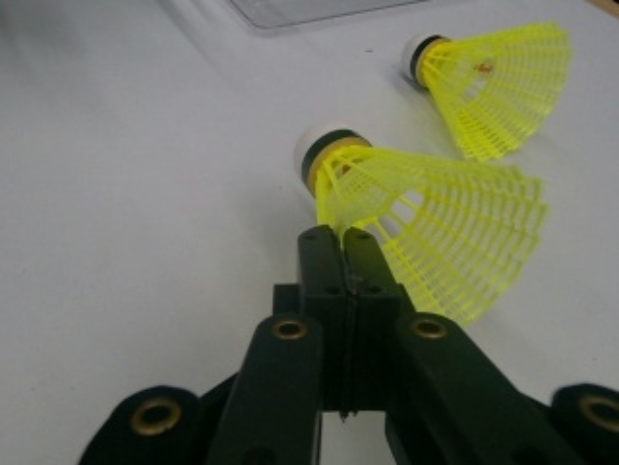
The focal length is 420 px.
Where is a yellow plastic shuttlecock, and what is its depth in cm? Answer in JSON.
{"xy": [492, 74], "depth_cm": 21.5}
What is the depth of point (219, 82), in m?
0.222
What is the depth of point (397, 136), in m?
0.216
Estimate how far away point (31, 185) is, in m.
0.166
